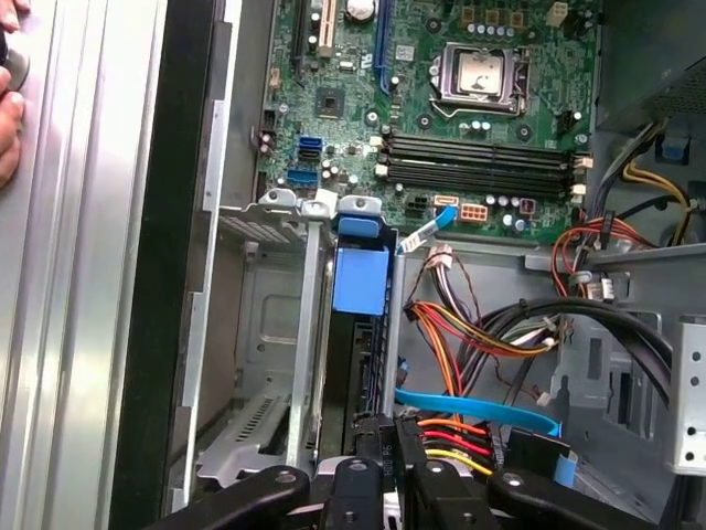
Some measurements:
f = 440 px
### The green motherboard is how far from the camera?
33.0 centimeters

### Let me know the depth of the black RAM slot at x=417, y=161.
32.7 centimeters

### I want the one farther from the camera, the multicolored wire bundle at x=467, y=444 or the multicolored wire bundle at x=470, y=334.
the multicolored wire bundle at x=470, y=334

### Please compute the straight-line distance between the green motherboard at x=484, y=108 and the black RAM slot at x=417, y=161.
6.6 centimeters

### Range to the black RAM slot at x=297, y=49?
32.6 centimeters

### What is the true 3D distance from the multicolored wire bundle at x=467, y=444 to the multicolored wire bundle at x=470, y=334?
10.5 centimeters

